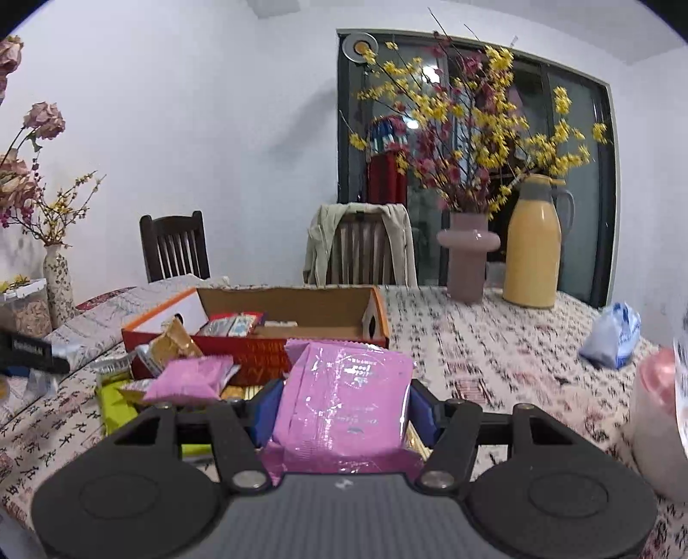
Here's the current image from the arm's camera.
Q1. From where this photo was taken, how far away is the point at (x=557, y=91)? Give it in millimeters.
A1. Its depth is about 469 mm.

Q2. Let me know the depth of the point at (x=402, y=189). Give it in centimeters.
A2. About 156.1 cm from the camera.

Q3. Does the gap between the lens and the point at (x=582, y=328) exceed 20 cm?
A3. Yes.

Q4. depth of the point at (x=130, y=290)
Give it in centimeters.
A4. Roughly 68.3 cm.

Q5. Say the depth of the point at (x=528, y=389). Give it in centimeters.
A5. 33.5 cm from the camera.

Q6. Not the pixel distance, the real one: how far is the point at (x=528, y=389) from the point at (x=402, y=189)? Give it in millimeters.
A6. Approximately 1425 mm.

